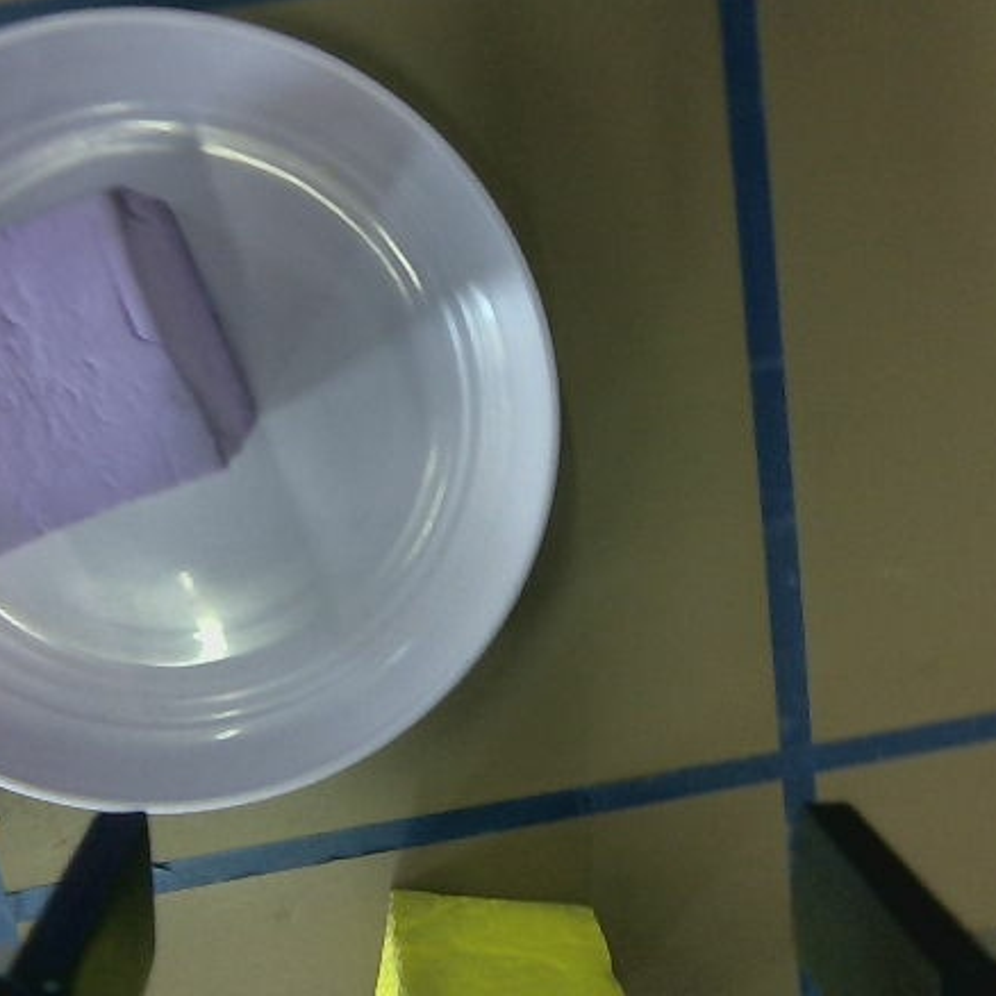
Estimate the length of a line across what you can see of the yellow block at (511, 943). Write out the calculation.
True size ~ 6.3 cm
Opposite edges: (385, 943), (603, 943)
Size in pixels = 603 - 385 = 218 px
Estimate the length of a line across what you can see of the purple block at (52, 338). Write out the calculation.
True size ~ 6.0 cm
Opposite edges: (8, 227), (118, 504)
Size in pixels = sqrt((118 - 8)**2 + (504 - 227)**2) = 298 px
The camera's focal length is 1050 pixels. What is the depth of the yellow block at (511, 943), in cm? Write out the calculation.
Distance from the camera = focal length * true size / size in pixels = 1050 * 6.3 / 218 = 30.3 cm
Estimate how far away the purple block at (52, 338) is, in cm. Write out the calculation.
Distance from the camera = focal length * true size / size in pixels = 1050 * 6.0 / 298 = 21.1 cm
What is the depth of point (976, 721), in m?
0.314
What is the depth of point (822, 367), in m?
0.288
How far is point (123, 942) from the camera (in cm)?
13.0
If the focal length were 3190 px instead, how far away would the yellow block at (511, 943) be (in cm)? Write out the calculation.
Distance from the camera = focal length * true size / size in pixels = 3190 * 6.3 / 218 = 92.2 cm
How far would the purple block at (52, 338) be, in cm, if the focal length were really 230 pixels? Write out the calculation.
Distance from the camera = focal length * true size / size in pixels = 230 * 6.0 / 298 = 4.6 cm
